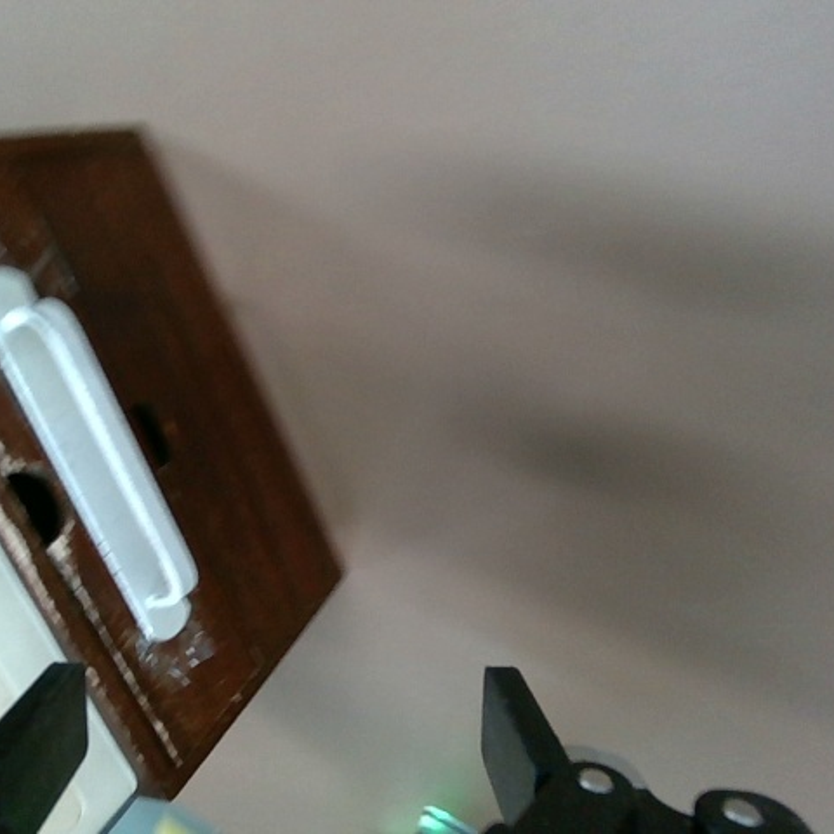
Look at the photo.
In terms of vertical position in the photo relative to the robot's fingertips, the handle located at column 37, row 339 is further up.
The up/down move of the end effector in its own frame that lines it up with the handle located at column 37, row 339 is 6.6cm up.
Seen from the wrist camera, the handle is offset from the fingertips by 13.1cm to the left.
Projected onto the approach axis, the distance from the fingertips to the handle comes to 18.1cm.
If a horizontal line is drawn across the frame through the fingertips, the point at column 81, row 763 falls below it.
